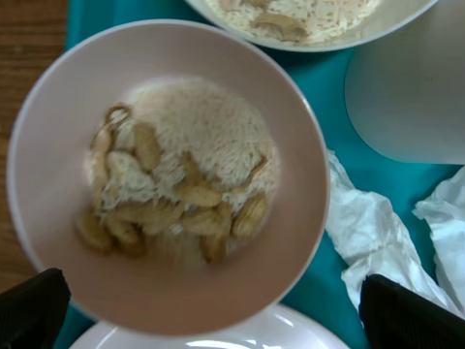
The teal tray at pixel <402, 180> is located 117 millimeters from the end effector's fingertips.
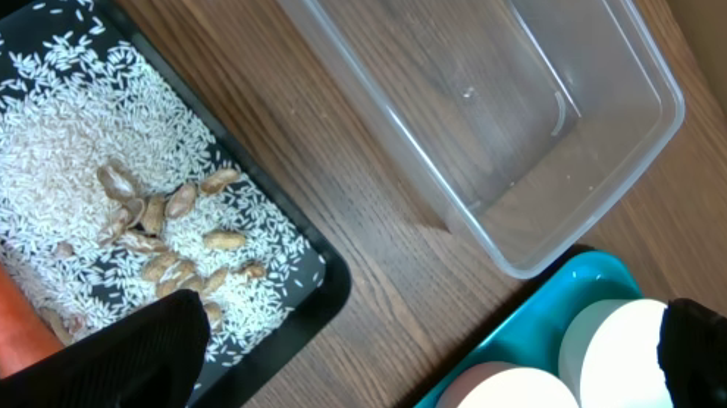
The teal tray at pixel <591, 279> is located 366 millimeters from the end effector's fingertips.
